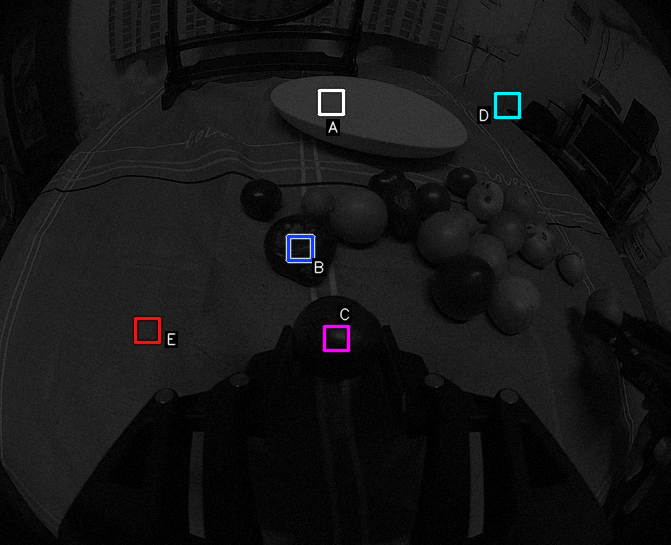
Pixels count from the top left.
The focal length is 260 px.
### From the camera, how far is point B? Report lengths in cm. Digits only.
14.4

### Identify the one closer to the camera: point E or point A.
point E

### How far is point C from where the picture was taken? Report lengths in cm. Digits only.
9.7

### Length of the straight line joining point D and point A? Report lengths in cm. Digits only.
127.7

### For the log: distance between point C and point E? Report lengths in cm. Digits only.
11.2

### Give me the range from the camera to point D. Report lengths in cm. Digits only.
94.5

